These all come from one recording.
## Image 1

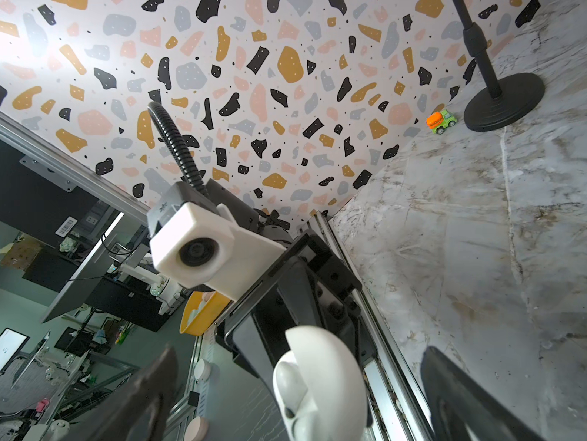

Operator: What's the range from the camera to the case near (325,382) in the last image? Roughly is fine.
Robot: 9 centimetres.
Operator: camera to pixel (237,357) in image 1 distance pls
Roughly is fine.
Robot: 17 centimetres.
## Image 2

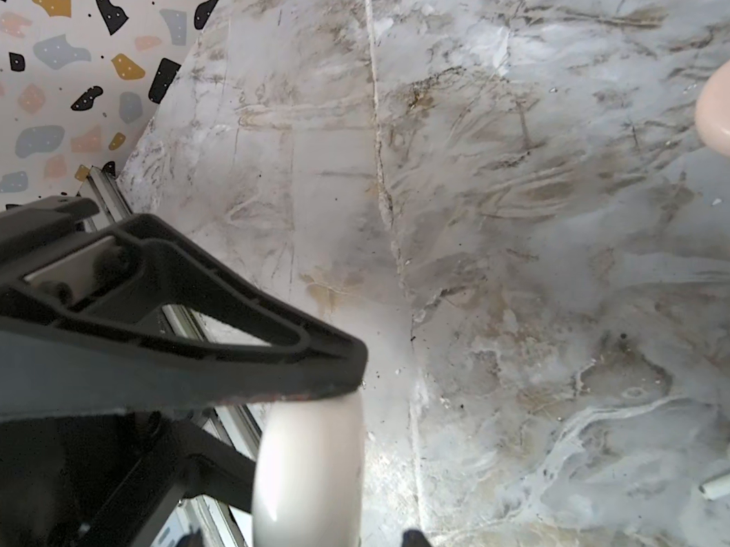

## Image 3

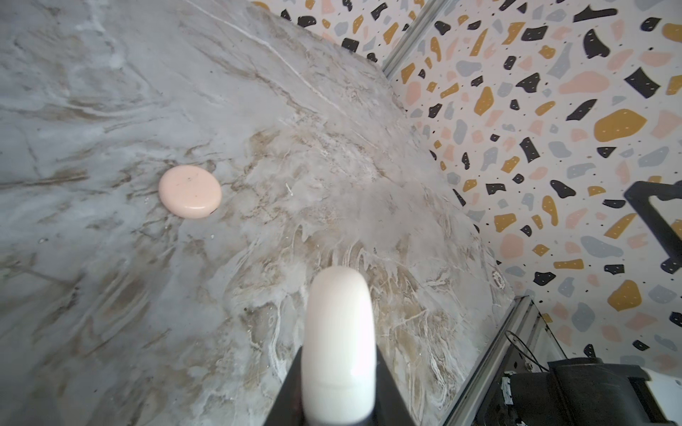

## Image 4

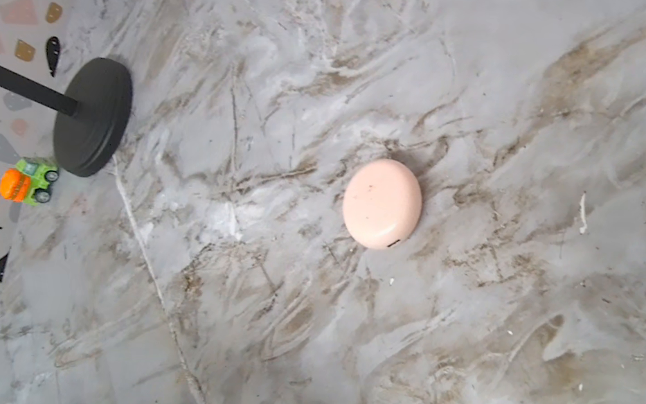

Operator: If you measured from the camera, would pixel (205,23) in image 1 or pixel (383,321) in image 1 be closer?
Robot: Pixel (383,321) in image 1.
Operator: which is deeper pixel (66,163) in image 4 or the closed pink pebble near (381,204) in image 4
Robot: Pixel (66,163) in image 4.
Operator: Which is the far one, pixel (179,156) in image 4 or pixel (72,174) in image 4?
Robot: Pixel (72,174) in image 4.
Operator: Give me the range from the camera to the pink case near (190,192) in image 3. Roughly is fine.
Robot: 21 centimetres.
